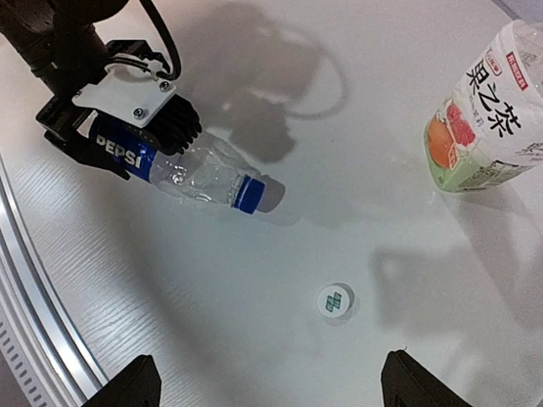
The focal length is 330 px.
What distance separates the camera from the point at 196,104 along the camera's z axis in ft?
1.117

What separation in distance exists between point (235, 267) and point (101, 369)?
0.183 metres

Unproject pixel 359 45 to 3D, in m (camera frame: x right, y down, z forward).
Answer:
(0.102, -0.182, 0.348)

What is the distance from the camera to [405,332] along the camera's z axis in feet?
0.929

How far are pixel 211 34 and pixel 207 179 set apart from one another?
0.196m

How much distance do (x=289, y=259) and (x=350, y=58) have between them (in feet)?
0.755

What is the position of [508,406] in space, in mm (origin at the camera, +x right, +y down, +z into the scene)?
(262, 223, 256)

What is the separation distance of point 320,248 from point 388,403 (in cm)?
21.8

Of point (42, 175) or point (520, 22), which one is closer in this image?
point (520, 22)

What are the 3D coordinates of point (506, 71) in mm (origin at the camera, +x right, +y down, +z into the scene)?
(151, -84, 166)

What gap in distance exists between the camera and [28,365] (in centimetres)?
28.7

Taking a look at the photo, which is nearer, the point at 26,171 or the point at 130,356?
the point at 130,356

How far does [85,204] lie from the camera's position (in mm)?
324

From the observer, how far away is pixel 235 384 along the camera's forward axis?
281 mm

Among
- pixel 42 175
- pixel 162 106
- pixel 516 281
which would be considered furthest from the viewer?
pixel 42 175

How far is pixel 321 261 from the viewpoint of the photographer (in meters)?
0.301

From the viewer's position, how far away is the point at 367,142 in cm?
32.3

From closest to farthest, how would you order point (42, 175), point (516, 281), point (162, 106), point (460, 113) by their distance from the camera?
point (162, 106)
point (460, 113)
point (516, 281)
point (42, 175)

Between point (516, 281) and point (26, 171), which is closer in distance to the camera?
point (516, 281)

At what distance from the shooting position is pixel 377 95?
1.094ft

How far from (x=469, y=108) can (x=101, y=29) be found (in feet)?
1.475

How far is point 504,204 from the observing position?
0.302 meters

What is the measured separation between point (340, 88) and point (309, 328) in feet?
0.799
